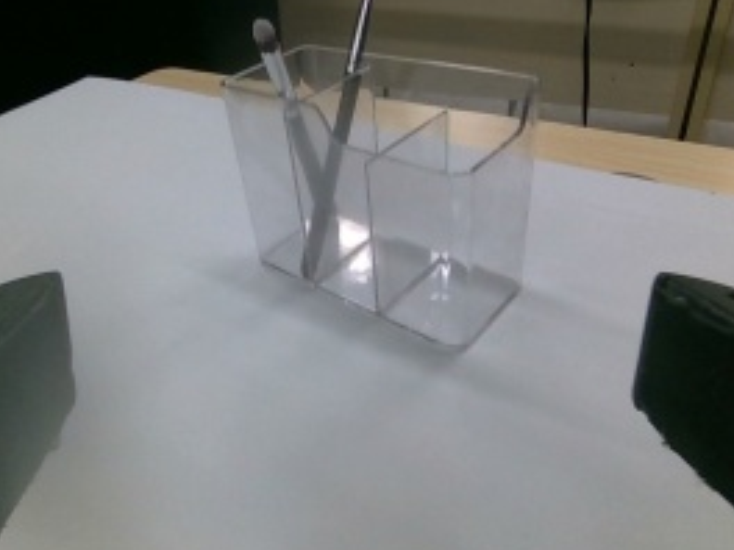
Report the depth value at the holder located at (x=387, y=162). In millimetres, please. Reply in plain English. The holder located at (x=387, y=162) is at a depth of 225 millimetres.
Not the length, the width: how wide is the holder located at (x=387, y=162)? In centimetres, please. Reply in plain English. The width of the holder located at (x=387, y=162) is 13.2 centimetres.
